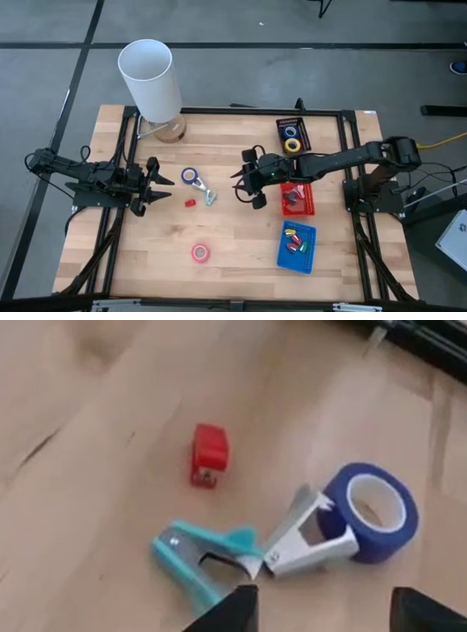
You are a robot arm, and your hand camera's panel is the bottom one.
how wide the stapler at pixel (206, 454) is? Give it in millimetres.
About 22 millimetres.
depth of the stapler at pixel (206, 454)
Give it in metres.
0.284 metres.
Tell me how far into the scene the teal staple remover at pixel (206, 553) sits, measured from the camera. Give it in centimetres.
Maybe 25.7 centimetres.
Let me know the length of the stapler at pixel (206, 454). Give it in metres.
Somewhere around 0.038 metres.
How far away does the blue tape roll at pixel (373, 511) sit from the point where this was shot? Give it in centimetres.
Estimated at 31.1 centimetres.
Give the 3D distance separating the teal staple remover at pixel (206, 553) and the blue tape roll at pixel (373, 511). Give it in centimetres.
Around 11.1 centimetres.
